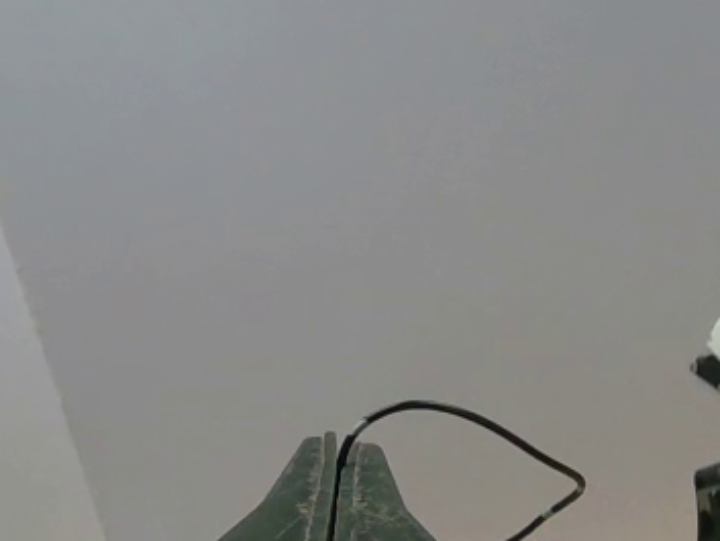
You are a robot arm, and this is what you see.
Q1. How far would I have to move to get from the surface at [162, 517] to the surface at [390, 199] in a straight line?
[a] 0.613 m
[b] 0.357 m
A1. b

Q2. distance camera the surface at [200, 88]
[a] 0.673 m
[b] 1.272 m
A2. a

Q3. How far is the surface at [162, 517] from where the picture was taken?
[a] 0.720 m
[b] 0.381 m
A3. a

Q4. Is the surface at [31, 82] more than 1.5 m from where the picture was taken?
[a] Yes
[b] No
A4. b

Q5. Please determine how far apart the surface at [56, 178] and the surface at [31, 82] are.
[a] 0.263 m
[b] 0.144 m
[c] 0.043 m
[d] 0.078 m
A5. d

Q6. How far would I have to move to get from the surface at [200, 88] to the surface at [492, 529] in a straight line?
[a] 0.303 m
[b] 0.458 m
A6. b

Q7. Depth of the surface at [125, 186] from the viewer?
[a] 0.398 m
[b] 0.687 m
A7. b

